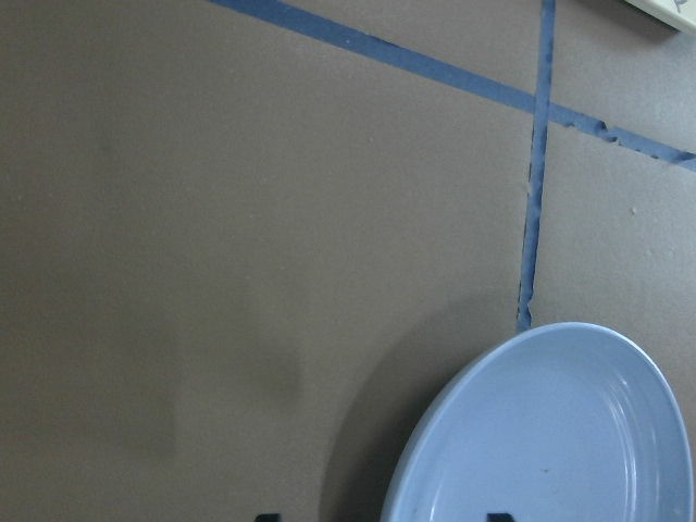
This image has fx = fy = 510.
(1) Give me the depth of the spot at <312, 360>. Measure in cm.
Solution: 20.6 cm
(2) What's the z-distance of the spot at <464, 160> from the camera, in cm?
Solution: 24.2 cm
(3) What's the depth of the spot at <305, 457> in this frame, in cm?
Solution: 20.4 cm
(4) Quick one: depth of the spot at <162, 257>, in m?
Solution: 0.180 m
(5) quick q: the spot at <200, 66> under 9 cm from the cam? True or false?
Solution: false
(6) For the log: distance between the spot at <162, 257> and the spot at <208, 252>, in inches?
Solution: 0.6 in
